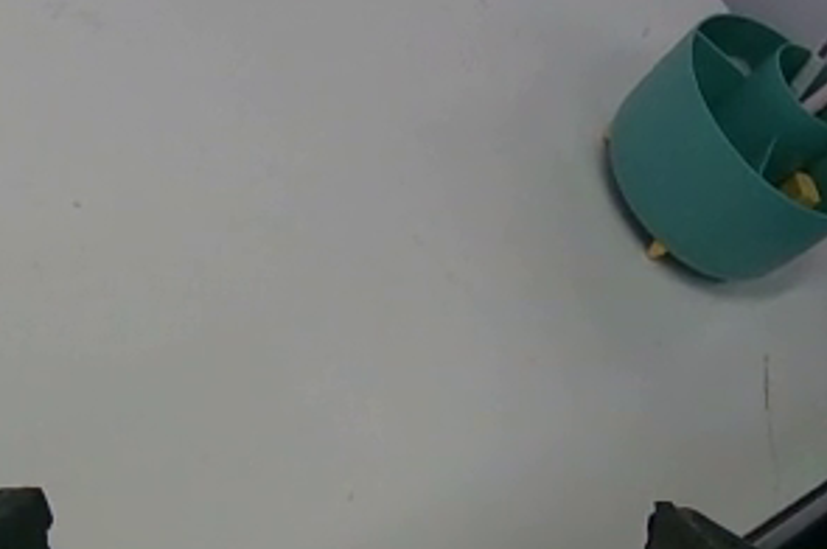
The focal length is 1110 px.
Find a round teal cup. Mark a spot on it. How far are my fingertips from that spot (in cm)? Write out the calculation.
Where the fingertips would meet: pixel (339, 522), depth: about 14.9 cm
Round teal cup: pixel (705, 138), depth: about 60.6 cm
Ahead = object depth - fingertip depth = 60.6 - 14.9 = 45.7 cm
Right of the fingertips: about 18.3 cm
Down from the fingertips: about -16.1 cm
Distance = sqrt(ahead^2 + right^2 + down^2) = sqrt(45.7^2 + 18.3^2 + (-16.1)^2) = 51.8 cm
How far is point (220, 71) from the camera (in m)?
0.570
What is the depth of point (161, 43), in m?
0.558
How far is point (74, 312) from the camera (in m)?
0.467
